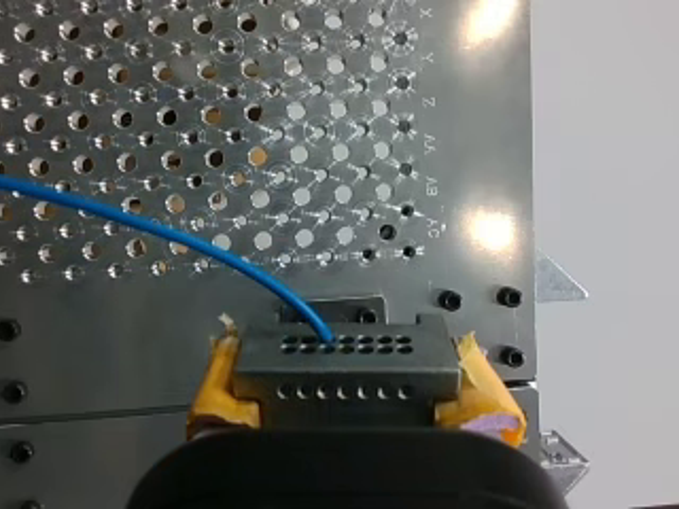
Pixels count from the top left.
(1) Looking at this photo, what's the depth of the point at [22, 51]? Answer in a sentence.
Solution: The estimated depth of the point at [22, 51] from the camera is 29.2 centimeters.
(2) Looking at this photo, what's the depth of the point at [486, 425]? Answer in a sentence.
Solution: The estimated depth of the point at [486, 425] from the camera is 11.1 centimeters.
(3) Looking at this photo, what's the depth of the point at [629, 115]? Answer in a sentence.
Solution: The estimated depth of the point at [629, 115] from the camera is 33.8 centimeters.
(4) Looking at this photo, what's the depth of the point at [616, 361]? Answer in a sentence.
Solution: The estimated depth of the point at [616, 361] from the camera is 35.2 centimeters.
(5) Looking at this photo, what's the depth of the point at [138, 378]? Answer in a sentence.
Solution: The estimated depth of the point at [138, 378] from the camera is 30.8 centimeters.
(6) Looking at this photo, what's the depth of the point at [389, 416]? Answer in a sentence.
Solution: The estimated depth of the point at [389, 416] from the camera is 11.7 centimeters.
(7) how far is it the point at [616, 361] to the point at [643, 194]
Answer in a sentence.
Solution: A straight line from the point at [616, 361] to the point at [643, 194] would be 9.2 centimeters long.
(8) Need depth of the point at [643, 194] from the camera. Answer in a sentence.
Solution: The point at [643, 194] lies at roughly 34.3 centimeters from the camera.
